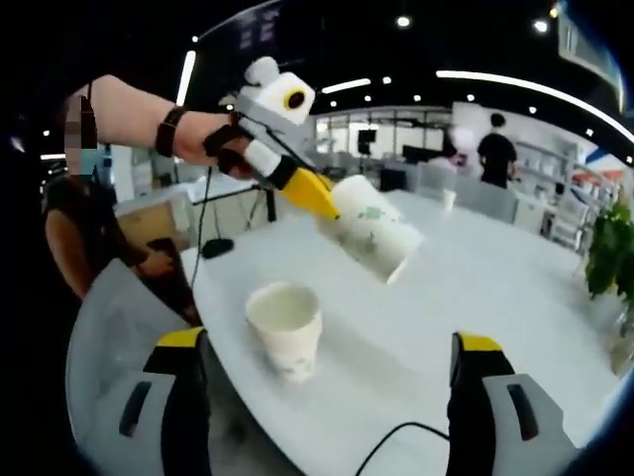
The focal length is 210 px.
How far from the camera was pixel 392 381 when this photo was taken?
211 mm

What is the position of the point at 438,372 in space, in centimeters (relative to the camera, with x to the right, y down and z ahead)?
(14.6, 17.4, 21.1)

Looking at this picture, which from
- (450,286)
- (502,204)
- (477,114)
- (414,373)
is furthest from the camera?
(477,114)

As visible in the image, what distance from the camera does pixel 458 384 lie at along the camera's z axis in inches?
2.28

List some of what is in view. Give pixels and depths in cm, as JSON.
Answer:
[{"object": "table", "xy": [475, 288], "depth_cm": 36.6}, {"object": "held cup", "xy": [371, 238], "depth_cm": 15.9}]

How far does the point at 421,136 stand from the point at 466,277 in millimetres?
5391

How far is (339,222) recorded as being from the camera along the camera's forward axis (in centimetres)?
16.9

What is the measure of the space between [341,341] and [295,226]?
45.9 centimetres

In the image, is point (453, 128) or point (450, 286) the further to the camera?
point (453, 128)

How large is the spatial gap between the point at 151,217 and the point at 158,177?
4.057 m

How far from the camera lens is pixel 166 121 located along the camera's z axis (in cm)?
15.6

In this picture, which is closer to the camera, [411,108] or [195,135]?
[195,135]

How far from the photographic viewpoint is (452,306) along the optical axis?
32.5cm

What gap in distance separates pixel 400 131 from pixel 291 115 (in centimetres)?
576.3

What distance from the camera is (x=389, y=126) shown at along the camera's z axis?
16.198 ft

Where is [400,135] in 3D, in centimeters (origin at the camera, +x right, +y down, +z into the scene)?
(193.7, -282.8, 487.5)

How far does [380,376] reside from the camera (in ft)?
0.722

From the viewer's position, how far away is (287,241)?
1.884ft
